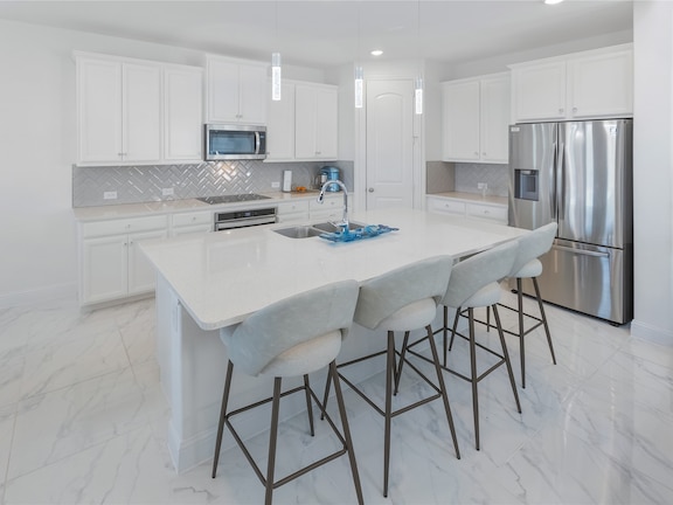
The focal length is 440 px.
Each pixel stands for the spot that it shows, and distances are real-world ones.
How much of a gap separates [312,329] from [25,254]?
150 inches

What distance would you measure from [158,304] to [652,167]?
354 cm

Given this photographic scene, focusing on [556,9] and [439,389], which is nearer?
[439,389]

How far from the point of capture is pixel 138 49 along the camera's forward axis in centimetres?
433

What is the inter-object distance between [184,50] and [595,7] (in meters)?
3.85

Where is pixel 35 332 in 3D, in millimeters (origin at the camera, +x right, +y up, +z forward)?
(-2437, -648, 3483)

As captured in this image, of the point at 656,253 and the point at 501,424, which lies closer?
the point at 501,424

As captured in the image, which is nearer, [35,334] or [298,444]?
[298,444]

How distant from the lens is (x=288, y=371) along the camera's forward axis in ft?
5.21

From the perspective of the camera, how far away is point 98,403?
2.49 m

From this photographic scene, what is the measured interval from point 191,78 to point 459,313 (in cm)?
347

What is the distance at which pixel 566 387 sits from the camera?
2.71 m

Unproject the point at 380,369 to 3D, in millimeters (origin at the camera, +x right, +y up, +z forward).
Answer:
(288, -775, 2886)

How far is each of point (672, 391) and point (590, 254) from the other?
4.43 feet

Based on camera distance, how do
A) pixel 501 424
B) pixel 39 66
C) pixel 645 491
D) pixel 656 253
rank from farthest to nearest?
pixel 39 66 → pixel 656 253 → pixel 501 424 → pixel 645 491

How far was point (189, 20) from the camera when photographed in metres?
3.78

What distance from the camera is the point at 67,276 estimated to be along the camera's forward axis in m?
4.30

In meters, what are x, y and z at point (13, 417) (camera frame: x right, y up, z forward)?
(-1.77, -0.90, 2.35)

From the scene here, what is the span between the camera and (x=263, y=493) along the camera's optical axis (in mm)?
1858

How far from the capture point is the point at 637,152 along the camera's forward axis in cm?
331

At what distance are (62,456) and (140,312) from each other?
6.59 ft

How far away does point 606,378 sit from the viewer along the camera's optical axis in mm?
2831

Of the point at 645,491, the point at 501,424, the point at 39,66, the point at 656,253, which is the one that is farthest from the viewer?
the point at 39,66
